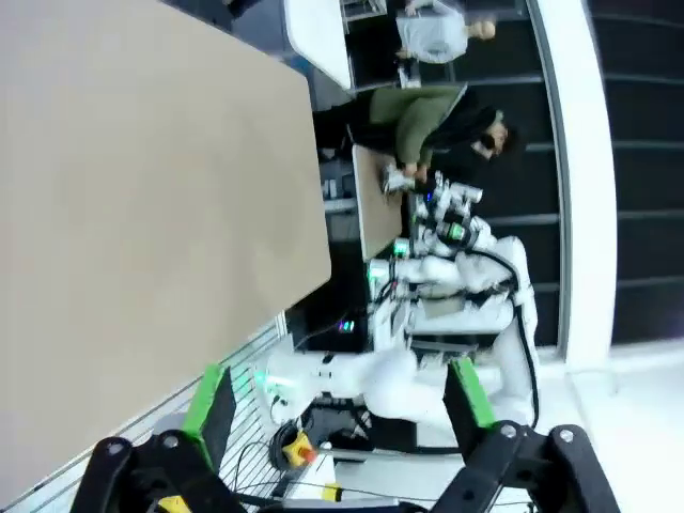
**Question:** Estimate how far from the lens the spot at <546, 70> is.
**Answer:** 3.862 metres

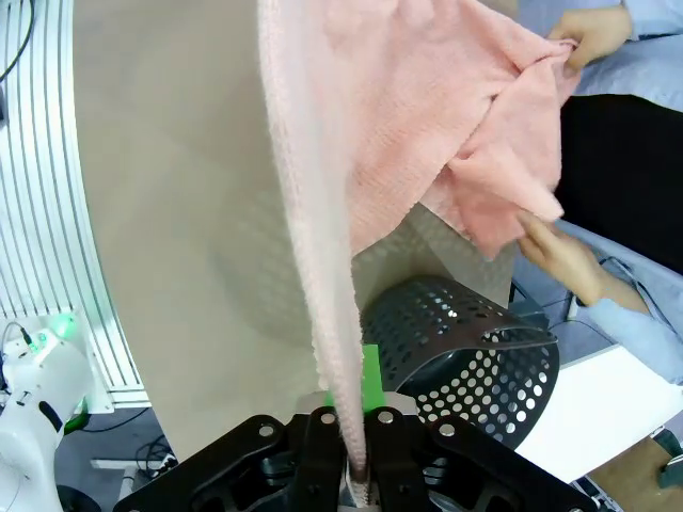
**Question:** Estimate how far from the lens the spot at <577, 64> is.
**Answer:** 0.399 metres

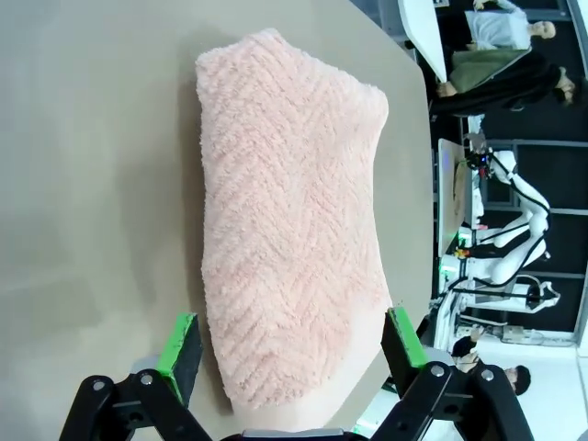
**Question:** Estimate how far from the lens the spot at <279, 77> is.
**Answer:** 0.154 metres

